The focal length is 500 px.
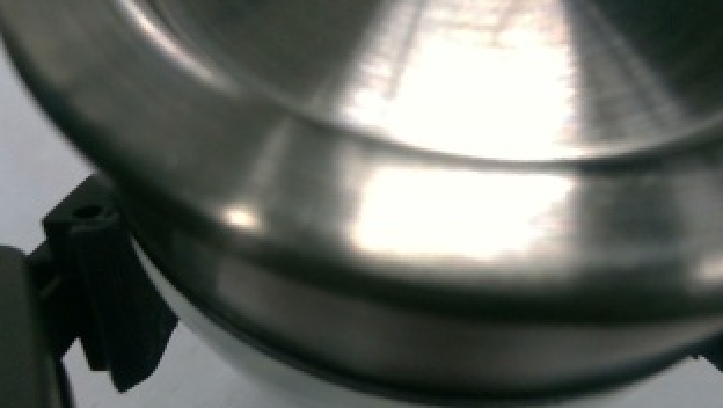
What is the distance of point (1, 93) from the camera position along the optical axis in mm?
222

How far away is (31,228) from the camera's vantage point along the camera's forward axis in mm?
186

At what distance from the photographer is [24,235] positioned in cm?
18.4

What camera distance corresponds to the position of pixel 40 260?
7.9cm

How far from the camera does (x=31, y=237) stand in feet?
0.60

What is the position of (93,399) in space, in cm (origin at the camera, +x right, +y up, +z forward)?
(-8.3, -6.1, 15.8)

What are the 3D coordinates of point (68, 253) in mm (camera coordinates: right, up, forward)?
(-45, -8, 79)

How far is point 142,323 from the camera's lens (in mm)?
85

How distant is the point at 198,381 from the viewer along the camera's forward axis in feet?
0.53

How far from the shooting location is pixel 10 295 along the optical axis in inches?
2.62

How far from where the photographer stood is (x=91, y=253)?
0.08 meters

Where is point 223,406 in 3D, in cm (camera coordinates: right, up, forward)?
(-4.2, -6.2, 15.6)

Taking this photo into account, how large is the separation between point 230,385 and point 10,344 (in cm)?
10.7
